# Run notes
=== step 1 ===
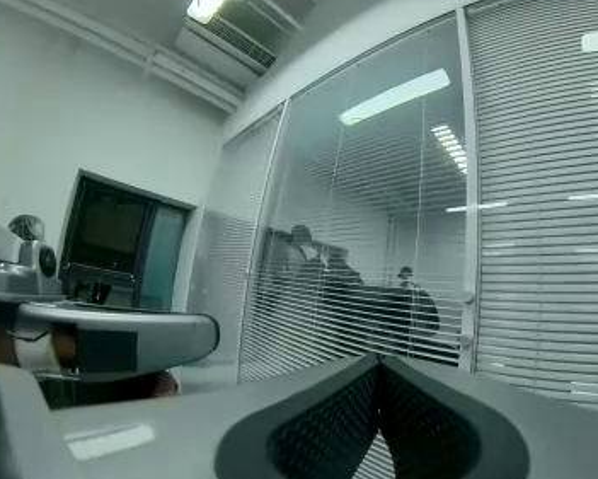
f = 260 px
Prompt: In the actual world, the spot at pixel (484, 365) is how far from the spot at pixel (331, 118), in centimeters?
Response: About 111.7 cm.

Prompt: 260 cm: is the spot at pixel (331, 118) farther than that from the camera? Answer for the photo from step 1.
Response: No.

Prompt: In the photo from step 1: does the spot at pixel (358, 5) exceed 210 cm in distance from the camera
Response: No.

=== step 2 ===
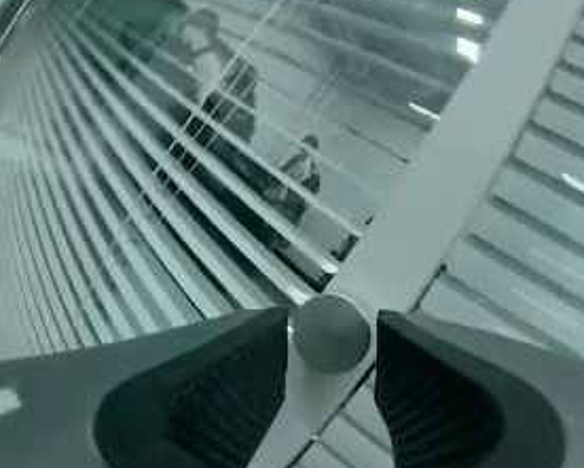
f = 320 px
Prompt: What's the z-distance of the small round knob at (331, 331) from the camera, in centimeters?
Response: About 11.2 cm.

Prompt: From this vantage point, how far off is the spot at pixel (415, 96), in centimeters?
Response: About 15.4 cm.

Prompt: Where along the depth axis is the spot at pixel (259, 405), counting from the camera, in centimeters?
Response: About 10.1 cm.

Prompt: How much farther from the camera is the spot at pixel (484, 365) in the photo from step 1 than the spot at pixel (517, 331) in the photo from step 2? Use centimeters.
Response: 31.2 cm.

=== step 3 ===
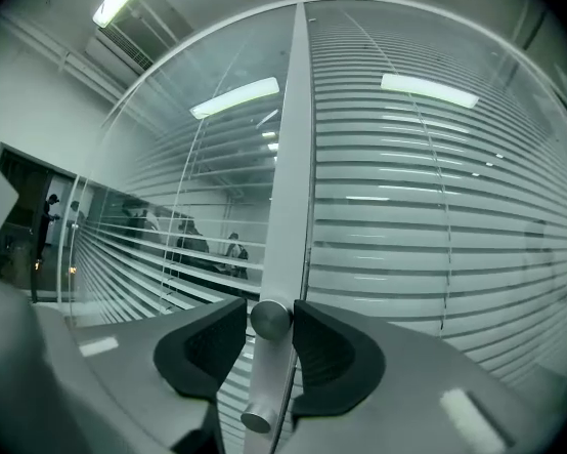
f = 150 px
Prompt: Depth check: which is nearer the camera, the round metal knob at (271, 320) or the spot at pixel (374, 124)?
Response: The round metal knob at (271, 320).

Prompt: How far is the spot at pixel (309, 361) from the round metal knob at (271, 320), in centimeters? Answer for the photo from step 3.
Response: About 3.6 cm.

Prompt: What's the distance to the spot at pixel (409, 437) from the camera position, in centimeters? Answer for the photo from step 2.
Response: About 8.6 cm.

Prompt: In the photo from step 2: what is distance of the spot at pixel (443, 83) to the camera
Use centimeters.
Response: About 14.6 cm.

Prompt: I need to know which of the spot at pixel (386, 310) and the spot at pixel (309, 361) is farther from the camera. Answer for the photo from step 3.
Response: The spot at pixel (386, 310).

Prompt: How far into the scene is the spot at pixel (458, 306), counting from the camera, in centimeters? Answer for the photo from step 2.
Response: About 12.8 cm.

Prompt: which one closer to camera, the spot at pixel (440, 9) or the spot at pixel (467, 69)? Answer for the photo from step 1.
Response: The spot at pixel (467, 69).

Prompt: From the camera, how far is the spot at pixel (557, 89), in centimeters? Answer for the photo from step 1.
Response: About 37.0 cm.

